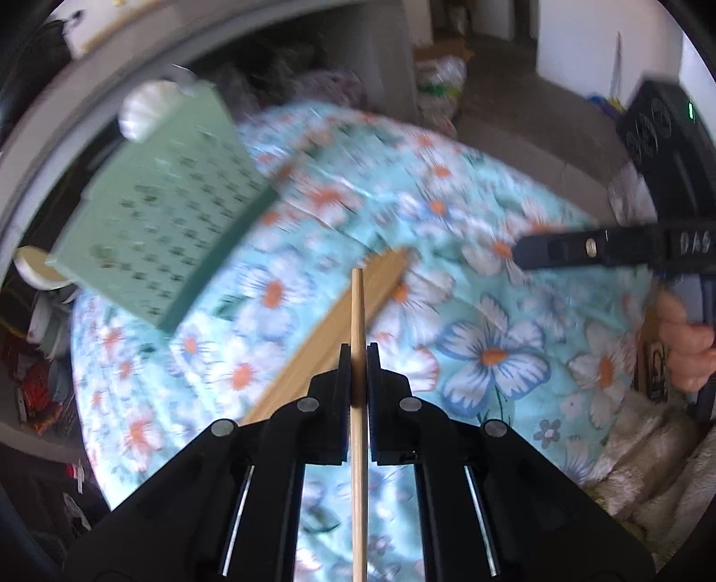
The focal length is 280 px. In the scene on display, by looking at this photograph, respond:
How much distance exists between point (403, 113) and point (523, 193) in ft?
1.818

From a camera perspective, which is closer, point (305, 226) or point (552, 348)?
point (552, 348)

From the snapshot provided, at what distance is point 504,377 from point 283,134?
37.1 cm

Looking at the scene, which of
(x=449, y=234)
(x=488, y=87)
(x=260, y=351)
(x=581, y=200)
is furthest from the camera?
(x=488, y=87)

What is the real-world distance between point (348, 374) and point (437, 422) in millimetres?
40

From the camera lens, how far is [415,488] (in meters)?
0.117

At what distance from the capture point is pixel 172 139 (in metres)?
0.145

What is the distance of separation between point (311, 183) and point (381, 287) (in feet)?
0.461

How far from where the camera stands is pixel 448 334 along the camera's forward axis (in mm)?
155

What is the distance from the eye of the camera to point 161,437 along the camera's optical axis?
0.154 meters

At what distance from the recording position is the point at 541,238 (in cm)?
10.5

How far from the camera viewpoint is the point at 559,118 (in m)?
1.148

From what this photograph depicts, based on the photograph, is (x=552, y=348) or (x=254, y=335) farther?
(x=254, y=335)

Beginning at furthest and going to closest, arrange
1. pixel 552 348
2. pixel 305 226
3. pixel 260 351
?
pixel 305 226
pixel 260 351
pixel 552 348

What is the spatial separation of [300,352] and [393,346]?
0.186 ft

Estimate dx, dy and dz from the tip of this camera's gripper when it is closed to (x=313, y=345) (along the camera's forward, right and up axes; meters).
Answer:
(0.032, -0.028, -0.002)

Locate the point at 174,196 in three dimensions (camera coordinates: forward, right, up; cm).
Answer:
(16.9, -14.2, 6.8)

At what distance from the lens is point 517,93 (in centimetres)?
134.5

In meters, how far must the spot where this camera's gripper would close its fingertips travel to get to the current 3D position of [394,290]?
0.062

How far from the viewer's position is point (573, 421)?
0.365 feet

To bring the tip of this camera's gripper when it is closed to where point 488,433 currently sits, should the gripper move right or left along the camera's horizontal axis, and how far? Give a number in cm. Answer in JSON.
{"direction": "right", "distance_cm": 3.6}

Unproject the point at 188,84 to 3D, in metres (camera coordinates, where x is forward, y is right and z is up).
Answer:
(0.145, -0.139, 0.162)

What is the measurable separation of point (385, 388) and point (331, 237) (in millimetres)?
146

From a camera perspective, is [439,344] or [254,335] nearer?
[439,344]

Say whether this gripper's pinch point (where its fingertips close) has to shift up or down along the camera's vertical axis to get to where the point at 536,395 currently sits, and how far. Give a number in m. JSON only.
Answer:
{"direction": "down", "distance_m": 0.030}

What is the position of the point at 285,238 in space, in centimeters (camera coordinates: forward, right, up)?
(21.3, -6.0, 3.7)

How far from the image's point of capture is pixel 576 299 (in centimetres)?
15.5
